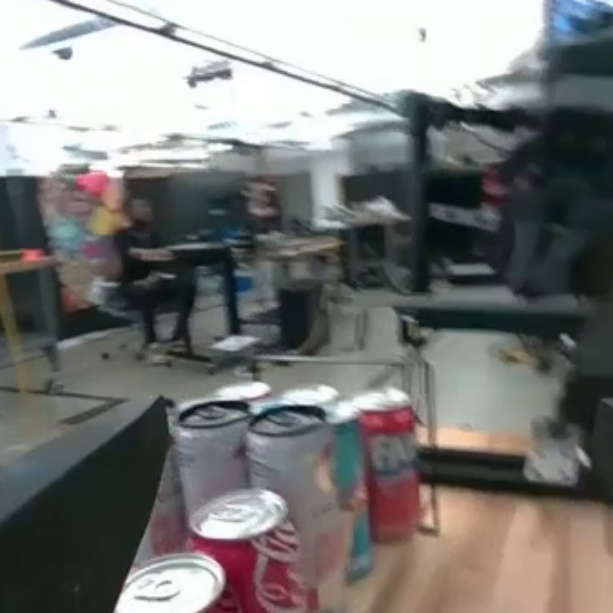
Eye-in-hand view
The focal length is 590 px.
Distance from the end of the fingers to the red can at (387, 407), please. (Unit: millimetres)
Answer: 396 mm
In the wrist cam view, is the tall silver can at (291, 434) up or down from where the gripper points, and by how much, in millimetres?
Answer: Down 139 mm
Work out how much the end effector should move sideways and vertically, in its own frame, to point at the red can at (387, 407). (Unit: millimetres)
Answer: Right 37 mm, down 185 mm
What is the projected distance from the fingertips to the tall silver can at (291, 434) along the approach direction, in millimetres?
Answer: 227 mm
